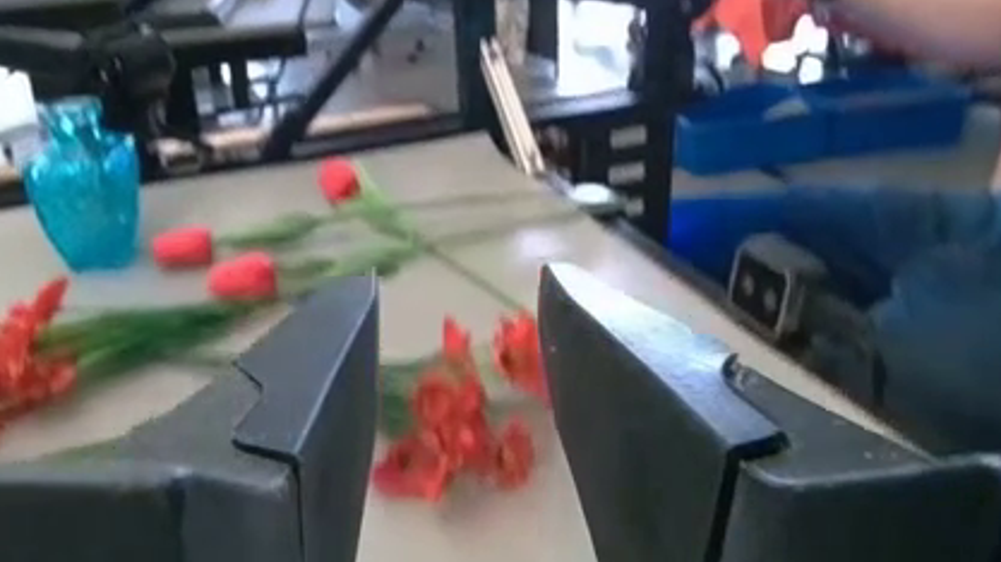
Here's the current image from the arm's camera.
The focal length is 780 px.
In which direction, left or right, would the blue vase travel across the frame if it were taken away from the middle?

Left

Where should a text box go to avoid covering the blue vase, left or right?

Right

